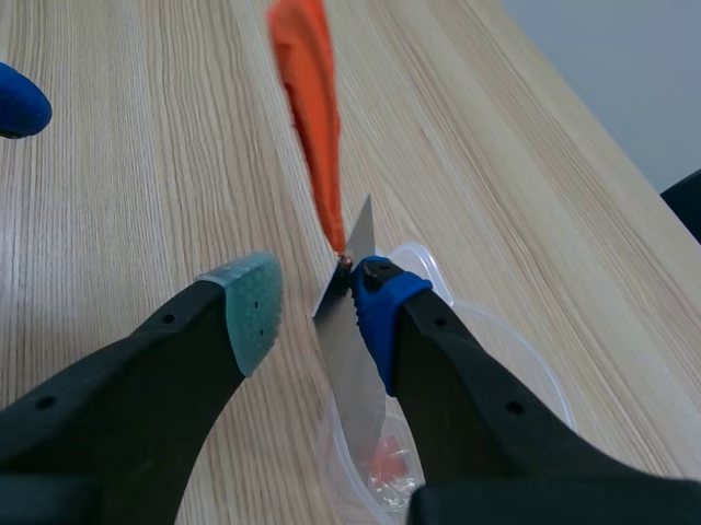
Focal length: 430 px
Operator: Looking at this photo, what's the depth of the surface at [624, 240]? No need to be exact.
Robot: 15 in.
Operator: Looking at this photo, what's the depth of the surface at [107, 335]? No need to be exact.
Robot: 8 in.
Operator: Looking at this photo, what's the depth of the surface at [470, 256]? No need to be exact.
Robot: 12 in.
